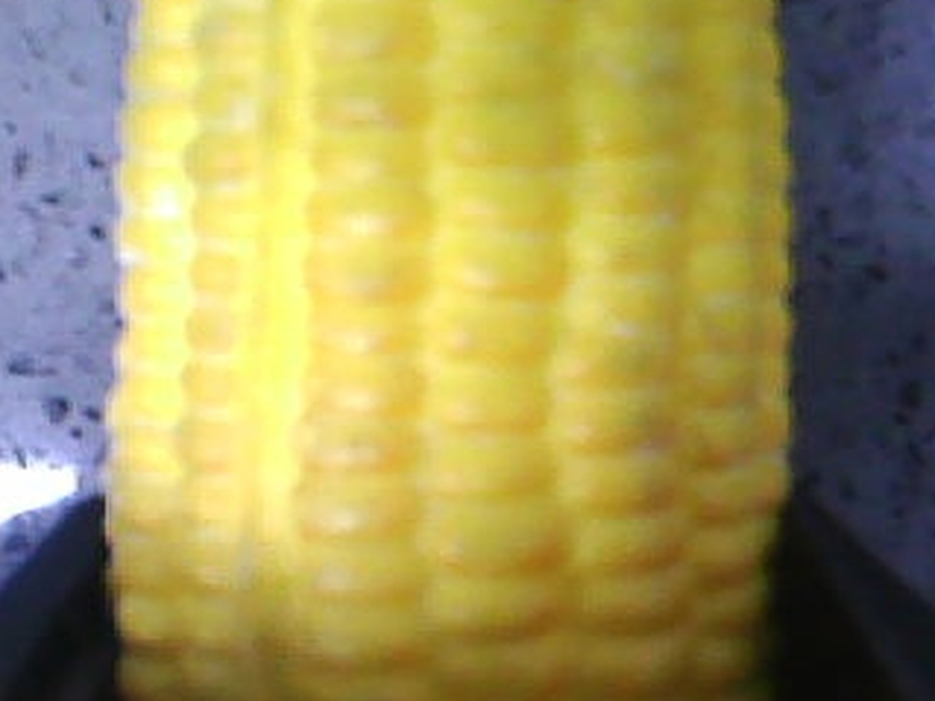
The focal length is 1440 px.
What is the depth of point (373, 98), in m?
0.08
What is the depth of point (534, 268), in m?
0.08
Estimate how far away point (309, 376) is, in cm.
8.1
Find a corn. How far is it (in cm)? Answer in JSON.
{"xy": [452, 397], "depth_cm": 8.0}
